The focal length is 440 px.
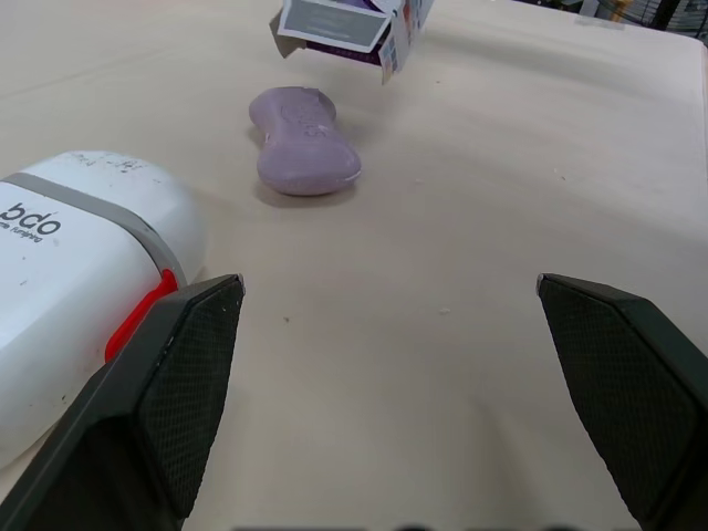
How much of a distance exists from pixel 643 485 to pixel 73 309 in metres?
0.127

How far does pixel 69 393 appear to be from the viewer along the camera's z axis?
112 mm

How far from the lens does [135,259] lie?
12.5 centimetres

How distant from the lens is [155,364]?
0.062 metres

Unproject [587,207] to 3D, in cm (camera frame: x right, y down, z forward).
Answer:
(12.3, -3.1, 22.9)

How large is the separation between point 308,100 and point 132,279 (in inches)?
6.21

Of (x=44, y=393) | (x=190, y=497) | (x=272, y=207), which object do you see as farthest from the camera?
(x=272, y=207)

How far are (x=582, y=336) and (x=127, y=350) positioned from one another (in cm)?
8.2

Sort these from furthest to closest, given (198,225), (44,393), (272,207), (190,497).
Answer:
(272,207) → (198,225) → (44,393) → (190,497)

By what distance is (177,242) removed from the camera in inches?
5.53

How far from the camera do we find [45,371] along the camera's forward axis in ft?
0.348

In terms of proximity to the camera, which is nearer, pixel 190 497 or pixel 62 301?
pixel 190 497

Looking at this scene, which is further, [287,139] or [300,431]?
[287,139]

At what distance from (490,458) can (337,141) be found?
16.0cm

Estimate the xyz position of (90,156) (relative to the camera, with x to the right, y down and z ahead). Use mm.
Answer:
(-90, -37, 146)

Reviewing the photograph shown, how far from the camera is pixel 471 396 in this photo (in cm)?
13.1

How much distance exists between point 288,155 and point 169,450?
16.1cm

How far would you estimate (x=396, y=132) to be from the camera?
281mm

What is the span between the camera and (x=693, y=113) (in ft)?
1.149

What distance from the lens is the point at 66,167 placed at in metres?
0.139

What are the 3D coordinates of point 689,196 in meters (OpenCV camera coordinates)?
(0.191, -0.040, 0.245)

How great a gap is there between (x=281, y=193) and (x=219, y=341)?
139 mm
